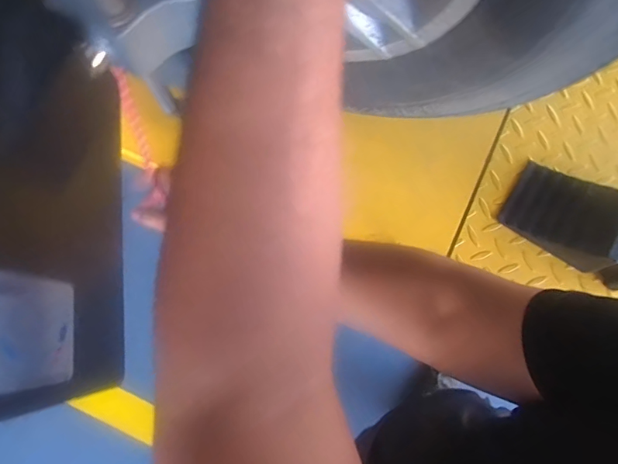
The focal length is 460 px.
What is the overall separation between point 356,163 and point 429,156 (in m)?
0.112

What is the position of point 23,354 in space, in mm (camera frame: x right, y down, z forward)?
(-150, 65, 251)

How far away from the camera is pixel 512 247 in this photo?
57.6 centimetres

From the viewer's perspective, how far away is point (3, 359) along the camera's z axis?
23.4 cm

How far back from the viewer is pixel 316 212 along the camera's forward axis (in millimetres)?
204

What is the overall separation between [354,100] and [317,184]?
0.356 metres

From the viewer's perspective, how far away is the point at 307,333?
0.210 metres

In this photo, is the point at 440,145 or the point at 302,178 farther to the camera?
the point at 440,145

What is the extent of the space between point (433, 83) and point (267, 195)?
0.306 metres

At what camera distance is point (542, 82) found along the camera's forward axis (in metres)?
0.371

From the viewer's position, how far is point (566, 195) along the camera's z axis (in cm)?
54.9

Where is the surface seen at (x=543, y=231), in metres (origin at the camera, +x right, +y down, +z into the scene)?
(0.287, 0.000, 0.548)

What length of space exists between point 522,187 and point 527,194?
0.017m

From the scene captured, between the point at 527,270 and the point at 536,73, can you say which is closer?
the point at 536,73

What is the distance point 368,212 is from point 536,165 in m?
0.230

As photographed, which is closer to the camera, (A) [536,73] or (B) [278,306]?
(B) [278,306]

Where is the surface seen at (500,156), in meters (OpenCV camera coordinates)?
(0.255, -0.101, 0.599)

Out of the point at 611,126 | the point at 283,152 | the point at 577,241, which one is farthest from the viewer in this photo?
the point at 611,126

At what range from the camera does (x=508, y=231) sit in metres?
0.580

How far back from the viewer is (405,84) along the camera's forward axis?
0.456m

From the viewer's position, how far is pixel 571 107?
0.614 metres

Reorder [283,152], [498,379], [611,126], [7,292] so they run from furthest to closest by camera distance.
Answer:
[611,126] > [498,379] > [7,292] > [283,152]

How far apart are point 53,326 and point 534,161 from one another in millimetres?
571
